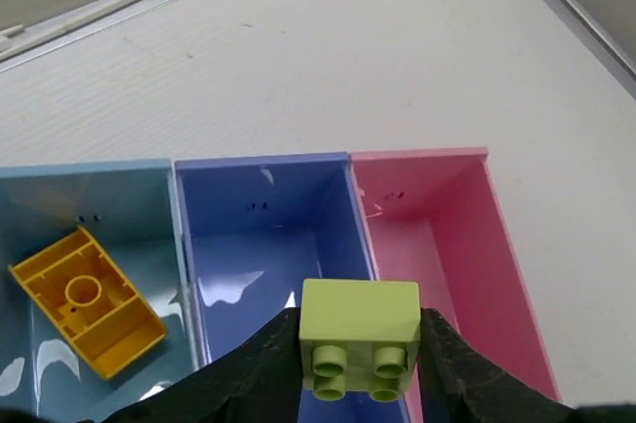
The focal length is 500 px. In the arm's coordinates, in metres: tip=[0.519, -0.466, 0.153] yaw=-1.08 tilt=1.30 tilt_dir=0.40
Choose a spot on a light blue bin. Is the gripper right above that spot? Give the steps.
Light blue bin: at (5, 207)
Where the gripper would land: (358, 318)
Error right in the picture ≈ -0.126 m
Error up in the picture ≈ 0.054 m
Picture right, in the arm's axes = (cos(yaw), sin(yaw)) = (cos(-1.08), sin(-1.08)) = (0.471, -0.882)
Picture up, in the arm's axes = (-sin(yaw), cos(yaw)) = (0.882, 0.471)
Move = error right * picture right + error up * picture up = -0.126 * (0.471, -0.882) + 0.054 * (0.882, 0.471) = (-0.012, 0.137) m
New position = tip + move = (0.519, -0.466) + (-0.012, 0.137) = (0.507, -0.329) m
Length of the move = sqrt((-0.012)^2 + 0.137^2) = 0.138 m
Lined up (within 0.02 m)? 0.138 >= 0.02, so no
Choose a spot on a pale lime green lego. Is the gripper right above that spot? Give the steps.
Pale lime green lego: at (358, 308)
Where the gripper would land: (358, 318)
Error right in the picture ≈ -0.005 m
Error up in the picture ≈ -0.002 m
Picture right, in the arm's axes = (cos(yaw), sin(yaw)) = (cos(-1.08), sin(-1.08)) = (0.471, -0.882)
Picture up, in the arm's axes = (-sin(yaw), cos(yaw)) = (0.882, 0.471)
Move = error right * picture right + error up * picture up = -0.005 * (0.471, -0.882) + (-0.002) * (0.882, 0.471) = (-0.004, 0.003) m
New position = tip + move = (0.519, -0.466) + (-0.004, 0.003) = (0.515, -0.463) m
Length of the move = sqrt((-0.004)^2 + 0.003^2) = 0.005 m
Lined up (within 0.02 m)? 0.005 < 0.02, so yes
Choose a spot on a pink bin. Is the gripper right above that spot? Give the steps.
Pink bin: at (445, 226)
Where the gripper would land: (358, 318)
Error right in the picture ≈ 0.080 m
Error up in the picture ≈ 0.092 m
Picture right, in the arm's axes = (cos(yaw), sin(yaw)) = (cos(-1.08), sin(-1.08)) = (0.471, -0.882)
Picture up, in the arm's axes = (-sin(yaw), cos(yaw)) = (0.882, 0.471)
Move = error right * picture right + error up * picture up = 0.080 * (0.471, -0.882) + 0.092 * (0.882, 0.471) = (0.119, -0.027) m
New position = tip + move = (0.519, -0.466) + (0.119, -0.027) = (0.638, -0.493) m
Length of the move = sqrt(0.119^2 + (-0.027)^2) = 0.122 m
Lined up (within 0.02 m)? 0.122 >= 0.02, so no
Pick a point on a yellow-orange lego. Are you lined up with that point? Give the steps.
Yellow-orange lego: at (88, 302)
Where the gripper would land: (358, 318)
Error right in the picture ≈ -0.094 m
Error up in the picture ≈ 0.024 m
Picture right, in the arm's axes = (cos(yaw), sin(yaw)) = (cos(-1.08), sin(-1.08)) = (0.471, -0.882)
Picture up, in the arm's axes = (-sin(yaw), cos(yaw)) = (0.882, 0.471)
Move = error right * picture right + error up * picture up = -0.094 * (0.471, -0.882) + 0.024 * (0.882, 0.471) = (-0.023, 0.094) m
New position = tip + move = (0.519, -0.466) + (-0.023, 0.094) = (0.496, -0.372) m
Length of the move = sqrt((-0.023)^2 + 0.094^2) = 0.097 m
Lined up (within 0.02 m)? 0.097 >= 0.02, so no
